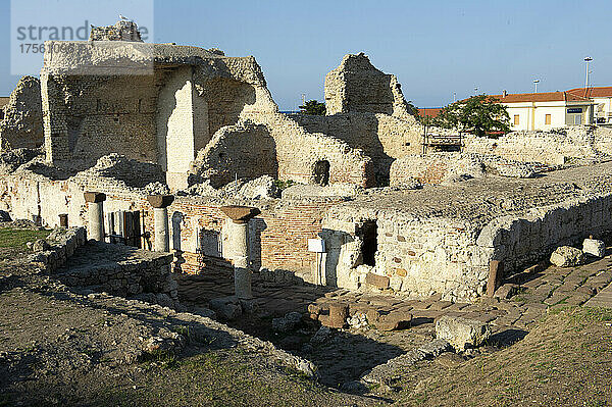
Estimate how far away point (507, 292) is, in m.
9.094
